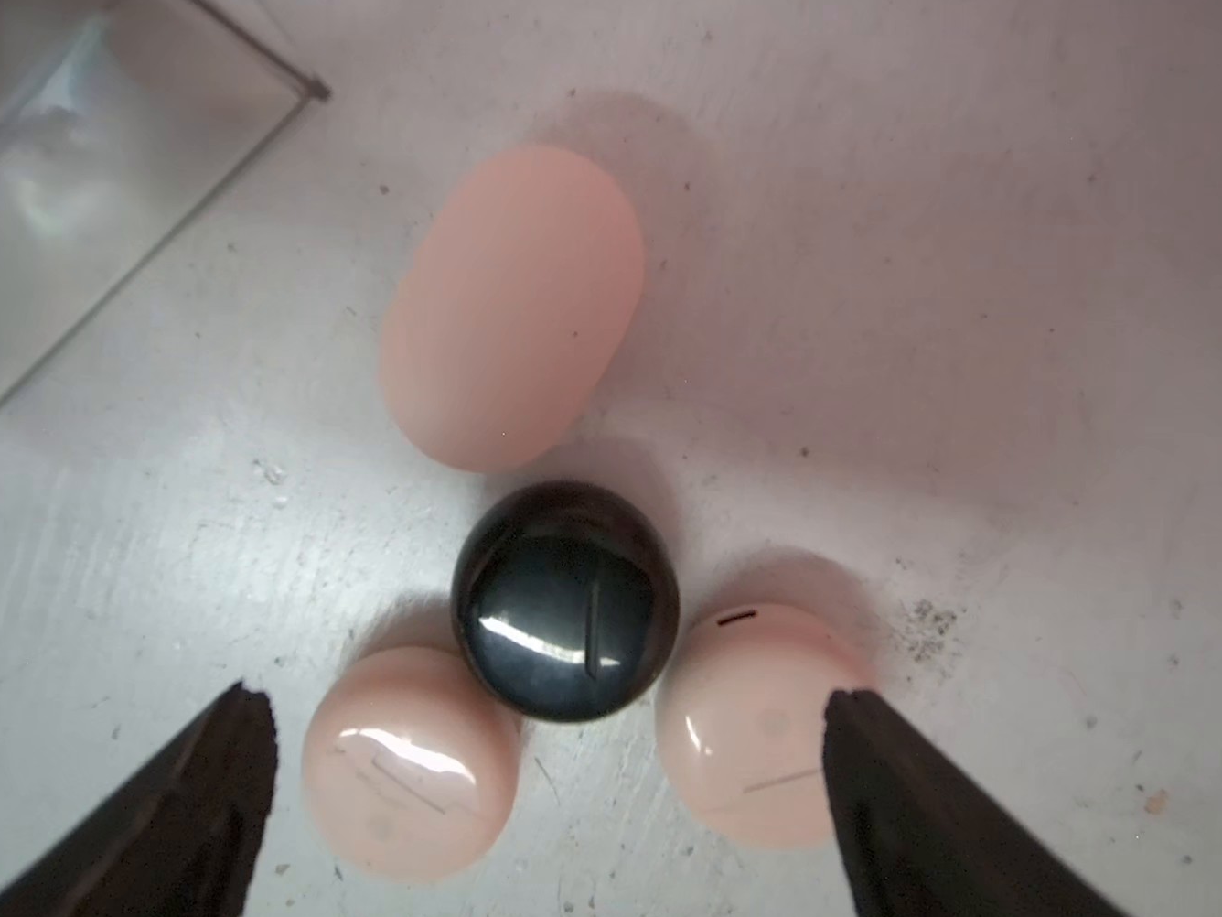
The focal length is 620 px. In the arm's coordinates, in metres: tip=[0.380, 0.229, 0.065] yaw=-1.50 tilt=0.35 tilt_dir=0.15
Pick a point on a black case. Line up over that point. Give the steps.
Black case: at (566, 602)
Where the gripper would land: (571, 616)
Gap right in the picture ≈ -0.002 m
Gap up in the picture ≈ 0.003 m
Picture right, in the arm's axes = (cos(yaw), sin(yaw)) = (cos(-1.50), sin(-1.50)) = (0.071, -0.997)
Picture up, in the arm's axes = (-sin(yaw), cos(yaw)) = (0.997, 0.071)
Move = gap right × picture right + gap up × picture up = -0.002 × (0.071, -0.997) + 0.003 × (0.997, 0.071) = (0.003, 0.002) m
New position = tip + move = (0.380, 0.229) + (0.003, 0.002) = (0.383, 0.231) m
Length of the move = √(0.003² + 0.002²) = 0.004 m
Lined up before moving (within 0.02 m)? 0.004 < 0.02, so yes
